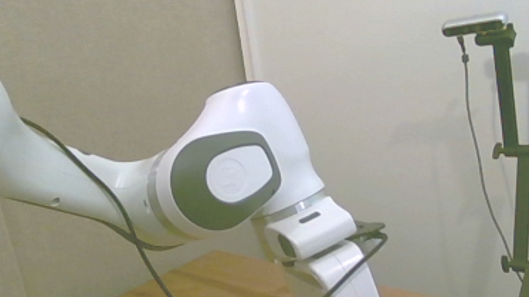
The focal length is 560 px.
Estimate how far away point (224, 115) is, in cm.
53.5
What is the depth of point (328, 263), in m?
0.51
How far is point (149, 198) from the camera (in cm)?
52.2
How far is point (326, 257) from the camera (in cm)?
51.7
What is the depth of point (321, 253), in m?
0.52
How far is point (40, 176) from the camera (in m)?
0.51
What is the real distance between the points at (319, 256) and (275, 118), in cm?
14.3
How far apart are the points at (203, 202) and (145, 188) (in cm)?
7.7
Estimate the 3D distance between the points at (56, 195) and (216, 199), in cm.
15.6
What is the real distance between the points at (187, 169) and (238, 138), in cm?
5.7
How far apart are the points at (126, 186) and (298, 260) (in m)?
0.19
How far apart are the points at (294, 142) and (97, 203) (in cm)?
20.2
